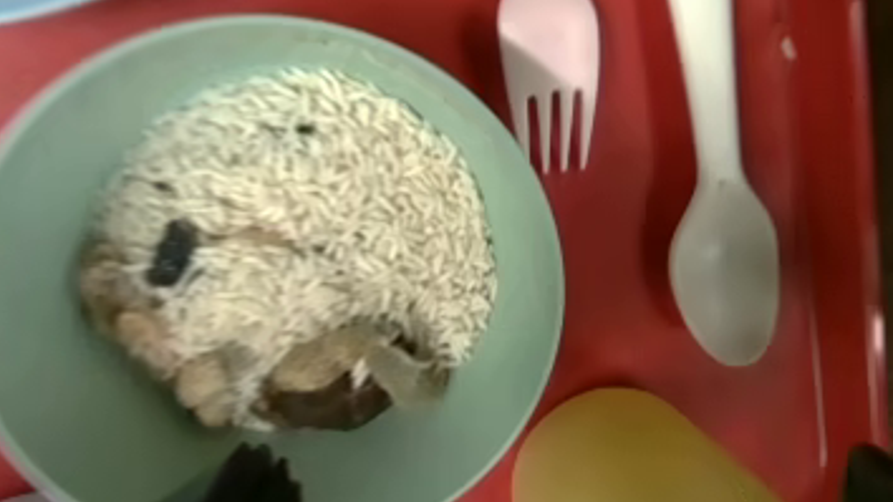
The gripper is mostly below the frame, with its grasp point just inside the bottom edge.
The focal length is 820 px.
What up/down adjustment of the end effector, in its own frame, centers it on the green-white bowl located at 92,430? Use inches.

Down: 2.0 inches

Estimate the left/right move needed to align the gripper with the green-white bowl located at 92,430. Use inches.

Left: 4.0 inches

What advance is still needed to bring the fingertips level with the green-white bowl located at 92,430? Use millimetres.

65 millimetres

